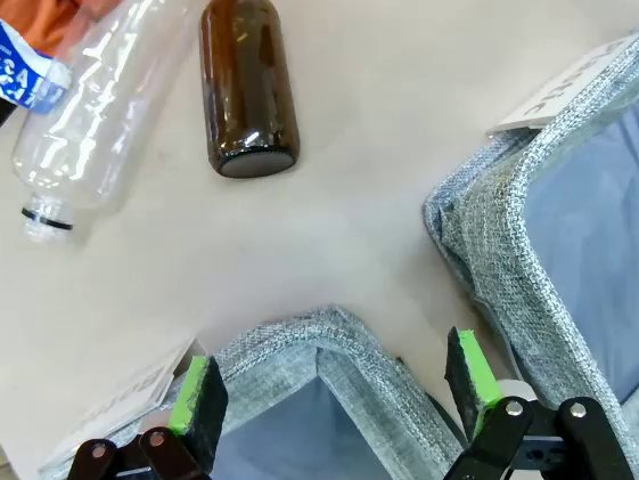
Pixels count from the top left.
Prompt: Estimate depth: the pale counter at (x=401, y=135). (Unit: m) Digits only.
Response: 0.255

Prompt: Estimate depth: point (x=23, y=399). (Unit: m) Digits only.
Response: 0.281

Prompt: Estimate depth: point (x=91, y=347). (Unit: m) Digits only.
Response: 0.273

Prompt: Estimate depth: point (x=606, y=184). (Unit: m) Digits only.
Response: 0.226

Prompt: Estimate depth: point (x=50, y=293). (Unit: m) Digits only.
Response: 0.284

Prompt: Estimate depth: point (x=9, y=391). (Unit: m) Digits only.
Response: 0.284

